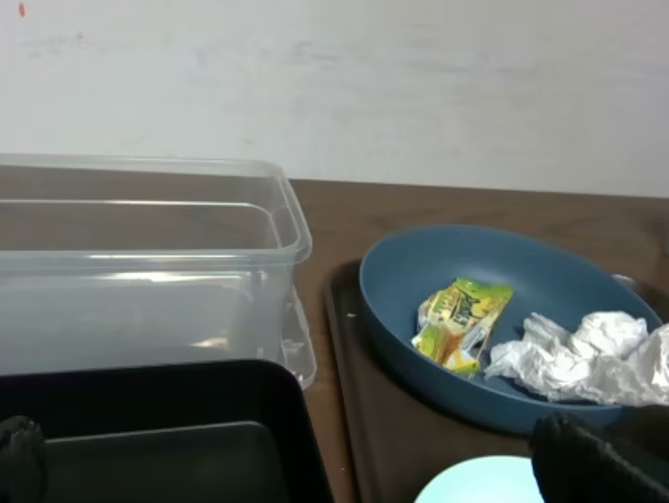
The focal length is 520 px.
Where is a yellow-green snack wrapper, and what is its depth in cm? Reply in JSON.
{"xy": [470, 303], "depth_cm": 39.4}
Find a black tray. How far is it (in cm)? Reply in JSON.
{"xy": [184, 459], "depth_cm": 27.7}
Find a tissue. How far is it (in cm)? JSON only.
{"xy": [607, 364], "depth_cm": 29.3}
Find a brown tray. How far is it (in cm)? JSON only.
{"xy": [411, 440], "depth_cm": 30.2}
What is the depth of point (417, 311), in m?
0.398
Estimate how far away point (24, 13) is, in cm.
49.2
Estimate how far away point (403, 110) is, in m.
0.578
